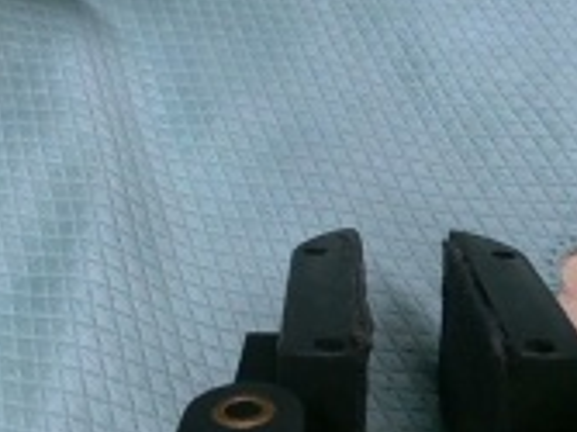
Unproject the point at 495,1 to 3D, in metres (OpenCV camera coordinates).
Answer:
(0.040, -0.041, 0.145)

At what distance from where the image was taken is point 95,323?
0.384ft

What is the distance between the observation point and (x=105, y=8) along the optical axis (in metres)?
0.15

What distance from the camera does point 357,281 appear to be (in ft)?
0.28

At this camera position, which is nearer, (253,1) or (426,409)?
(426,409)

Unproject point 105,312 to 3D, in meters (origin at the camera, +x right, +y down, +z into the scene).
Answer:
(-0.028, 0.015, 0.118)

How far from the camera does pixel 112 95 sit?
0.14m

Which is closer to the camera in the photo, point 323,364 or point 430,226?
point 323,364

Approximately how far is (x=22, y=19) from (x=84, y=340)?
67 mm

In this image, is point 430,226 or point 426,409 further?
point 430,226

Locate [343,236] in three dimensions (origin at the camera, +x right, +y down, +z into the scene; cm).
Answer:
(0.7, 0.3, 9.6)

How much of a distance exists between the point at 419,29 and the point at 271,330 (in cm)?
6.5

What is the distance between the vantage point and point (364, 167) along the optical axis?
126 millimetres

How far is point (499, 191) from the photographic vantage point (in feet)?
0.40

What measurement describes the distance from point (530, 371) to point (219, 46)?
3.73 inches

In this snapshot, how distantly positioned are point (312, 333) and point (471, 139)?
6.6cm

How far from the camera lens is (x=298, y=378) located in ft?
0.23

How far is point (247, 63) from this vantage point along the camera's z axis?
14.0cm

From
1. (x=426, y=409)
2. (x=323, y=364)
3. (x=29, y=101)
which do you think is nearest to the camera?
(x=323, y=364)

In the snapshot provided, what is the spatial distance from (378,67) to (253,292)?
0.160 ft

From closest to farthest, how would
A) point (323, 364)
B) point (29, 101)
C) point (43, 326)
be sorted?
point (323, 364), point (43, 326), point (29, 101)

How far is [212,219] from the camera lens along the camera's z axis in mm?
124

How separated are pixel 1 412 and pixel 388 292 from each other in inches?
2.33
